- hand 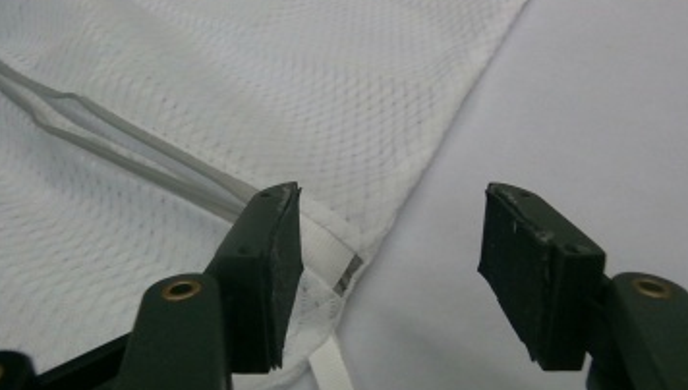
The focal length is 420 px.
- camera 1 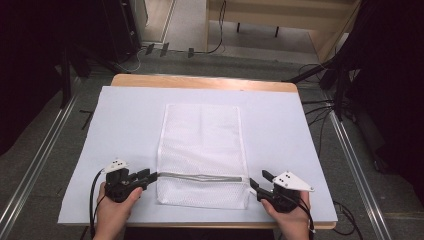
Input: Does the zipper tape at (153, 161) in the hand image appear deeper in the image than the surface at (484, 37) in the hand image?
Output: nope
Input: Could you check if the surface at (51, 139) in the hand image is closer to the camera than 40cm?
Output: yep
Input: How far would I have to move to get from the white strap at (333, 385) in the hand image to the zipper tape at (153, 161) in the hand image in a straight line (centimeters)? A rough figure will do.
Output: 13cm or so.
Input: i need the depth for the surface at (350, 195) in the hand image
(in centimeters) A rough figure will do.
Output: Estimated at 18cm.
